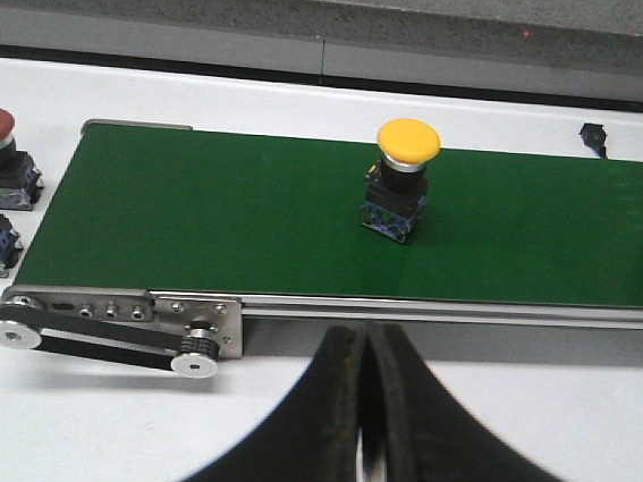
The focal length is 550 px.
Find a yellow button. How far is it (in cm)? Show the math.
Pixel: (406, 140)
Edge pixels: (378, 141), (439, 141)
Apparent size = 439 - 378 = 61 px
Actual size ≈ 3.6 cm
Distance from the camera = focal length * actual size / apparent size = 550 * 3.6 / 61 = 32.5 cm
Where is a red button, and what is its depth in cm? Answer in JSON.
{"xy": [6, 118], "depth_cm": 39.7}
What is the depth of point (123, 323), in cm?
32.7
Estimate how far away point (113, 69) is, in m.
0.572
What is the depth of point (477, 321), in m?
0.354
